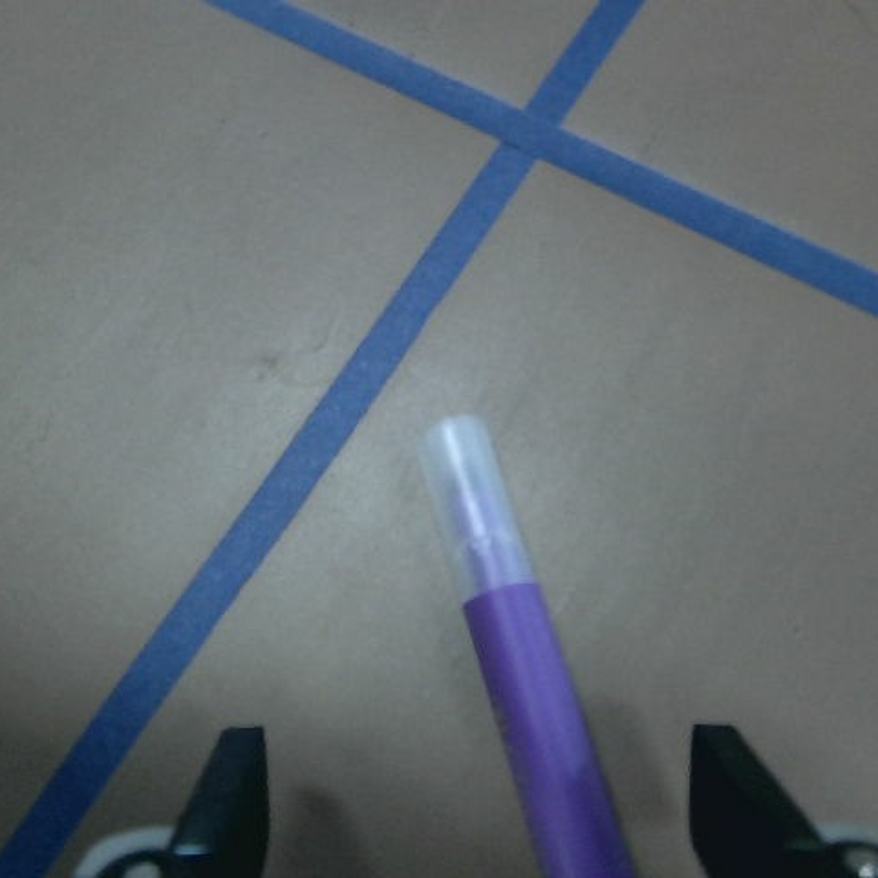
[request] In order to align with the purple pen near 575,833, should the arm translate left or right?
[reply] Right
